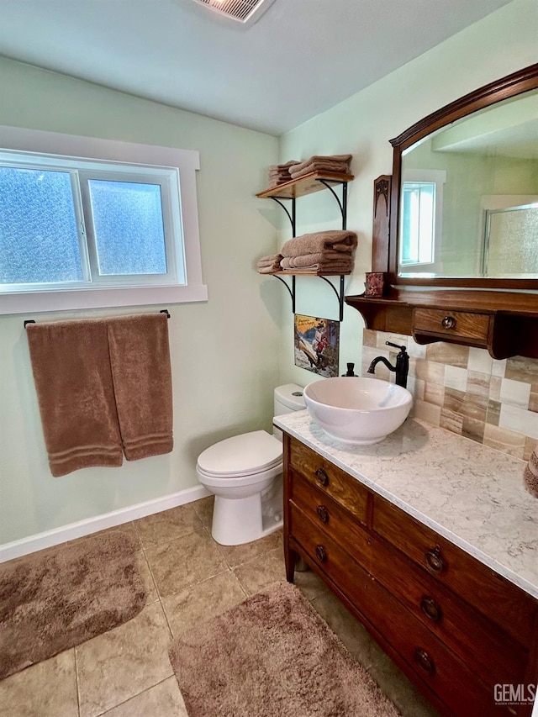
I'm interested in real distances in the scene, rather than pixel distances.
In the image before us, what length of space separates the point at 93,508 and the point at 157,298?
123cm

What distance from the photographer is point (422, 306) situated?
4.14 feet

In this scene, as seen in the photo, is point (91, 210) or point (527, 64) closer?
point (527, 64)

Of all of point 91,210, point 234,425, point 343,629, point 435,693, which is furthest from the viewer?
point 234,425

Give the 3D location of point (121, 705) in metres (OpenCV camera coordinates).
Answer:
(-0.50, 1.17, 1.24)

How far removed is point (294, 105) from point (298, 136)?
0.25m

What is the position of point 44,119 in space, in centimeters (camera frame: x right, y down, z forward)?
(-101, -107, 164)

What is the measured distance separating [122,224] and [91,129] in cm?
44

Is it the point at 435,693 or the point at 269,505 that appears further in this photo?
the point at 269,505

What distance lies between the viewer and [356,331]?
1.86 meters

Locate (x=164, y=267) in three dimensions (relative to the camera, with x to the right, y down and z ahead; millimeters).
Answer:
(-604, -524, 2117)

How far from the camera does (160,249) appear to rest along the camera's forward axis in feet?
6.89

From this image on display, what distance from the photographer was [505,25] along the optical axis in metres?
1.11

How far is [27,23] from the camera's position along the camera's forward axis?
50.8 inches

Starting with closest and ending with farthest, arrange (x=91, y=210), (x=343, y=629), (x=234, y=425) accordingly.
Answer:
(x=343, y=629)
(x=91, y=210)
(x=234, y=425)

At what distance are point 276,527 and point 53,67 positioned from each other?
2.46 meters

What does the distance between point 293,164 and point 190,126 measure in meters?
0.60

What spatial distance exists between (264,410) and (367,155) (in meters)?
1.62

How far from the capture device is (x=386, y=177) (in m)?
1.55

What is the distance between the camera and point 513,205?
3.75 ft

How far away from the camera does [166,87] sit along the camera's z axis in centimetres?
169

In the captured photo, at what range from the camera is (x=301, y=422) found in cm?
154

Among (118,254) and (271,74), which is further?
(118,254)
